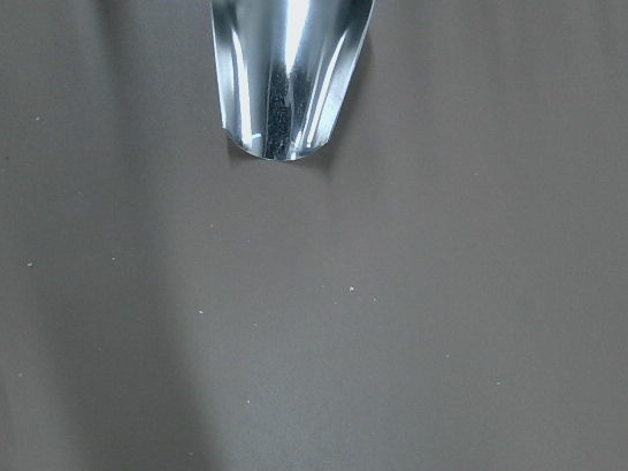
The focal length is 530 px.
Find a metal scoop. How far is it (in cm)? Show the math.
Location: (286, 54)
Edges: (217, 80), (349, 80)
Size in pixels = 349 - 217 = 132 px
Physical size ≈ 8.0 cm
Depth = focal length · physical size / size in pixels = 530 · 8.0 / 132 = 32.1 cm
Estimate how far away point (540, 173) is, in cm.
35.5
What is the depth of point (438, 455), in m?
0.367
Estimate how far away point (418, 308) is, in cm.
35.9
